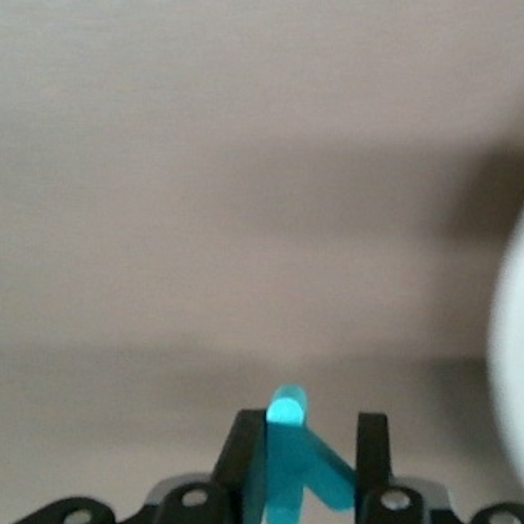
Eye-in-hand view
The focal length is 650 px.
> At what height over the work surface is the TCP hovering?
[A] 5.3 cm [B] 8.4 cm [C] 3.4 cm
[A] 5.3 cm
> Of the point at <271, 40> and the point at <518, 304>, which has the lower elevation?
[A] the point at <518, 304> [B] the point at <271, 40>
[B] the point at <271, 40>
